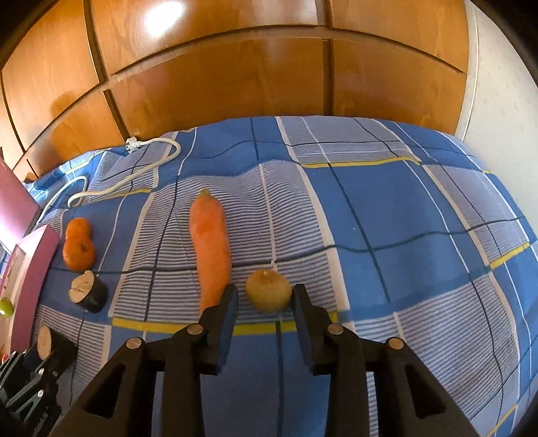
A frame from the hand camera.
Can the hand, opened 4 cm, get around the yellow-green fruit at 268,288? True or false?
True
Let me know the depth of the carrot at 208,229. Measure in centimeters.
14.0 cm
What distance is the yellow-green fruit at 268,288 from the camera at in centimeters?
11.0 cm
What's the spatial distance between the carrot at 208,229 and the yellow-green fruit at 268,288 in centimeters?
6.0 cm
